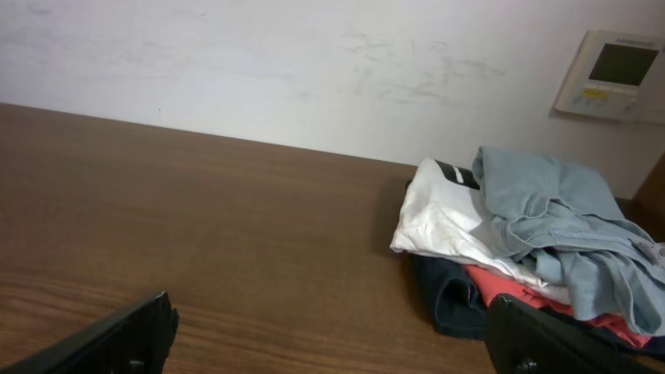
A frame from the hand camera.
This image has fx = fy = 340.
Say how far the white garment near (442,230) is from the cloth near (451,297).
Around 6.4 centimetres
width check, the cloth near (451,297) vs 6 centimetres: is it wider
No
how far away is the white garment near (442,230) from the camera in this shot
Around 33.3 centimetres
How far away does the cloth near (451,297) sit from the point where this was shot?
Around 30.6 centimetres
Need the cloth near (451,297)'s length.
Around 7.7 centimetres
